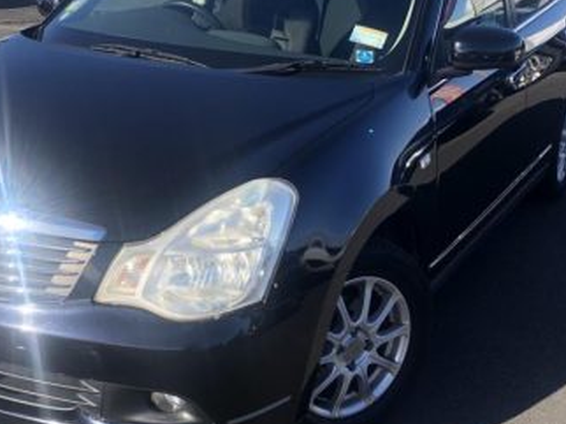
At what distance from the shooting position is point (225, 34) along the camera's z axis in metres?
3.71

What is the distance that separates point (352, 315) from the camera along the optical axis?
3.01 metres

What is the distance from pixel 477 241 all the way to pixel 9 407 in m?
2.26

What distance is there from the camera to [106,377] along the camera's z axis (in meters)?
2.41

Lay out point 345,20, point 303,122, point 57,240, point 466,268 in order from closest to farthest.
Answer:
1. point 57,240
2. point 303,122
3. point 345,20
4. point 466,268

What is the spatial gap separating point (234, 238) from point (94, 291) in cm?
39

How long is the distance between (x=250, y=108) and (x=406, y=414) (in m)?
1.20

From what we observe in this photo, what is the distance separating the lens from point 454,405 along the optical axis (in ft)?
11.3

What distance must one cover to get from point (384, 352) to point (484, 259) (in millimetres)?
1778

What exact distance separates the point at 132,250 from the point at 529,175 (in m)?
2.93

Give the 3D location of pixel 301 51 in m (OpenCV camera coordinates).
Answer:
(0.07, -0.60, 3.58)

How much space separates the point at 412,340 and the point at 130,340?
3.89 ft

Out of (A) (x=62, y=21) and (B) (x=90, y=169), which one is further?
(A) (x=62, y=21)

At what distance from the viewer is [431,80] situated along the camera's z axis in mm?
3403

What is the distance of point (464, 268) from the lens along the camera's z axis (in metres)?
4.68

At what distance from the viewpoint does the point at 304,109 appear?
9.83 feet

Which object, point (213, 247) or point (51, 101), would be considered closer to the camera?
point (213, 247)

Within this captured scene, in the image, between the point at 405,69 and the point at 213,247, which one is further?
the point at 405,69

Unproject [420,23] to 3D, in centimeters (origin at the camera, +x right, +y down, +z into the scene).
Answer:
(50, -69, 350)

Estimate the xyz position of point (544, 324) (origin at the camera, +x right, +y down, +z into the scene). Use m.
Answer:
(1.09, 0.47, 4.13)

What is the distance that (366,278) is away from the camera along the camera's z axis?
2.95m

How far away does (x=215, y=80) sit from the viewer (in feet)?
10.6

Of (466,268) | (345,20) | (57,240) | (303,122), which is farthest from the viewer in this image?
(466,268)
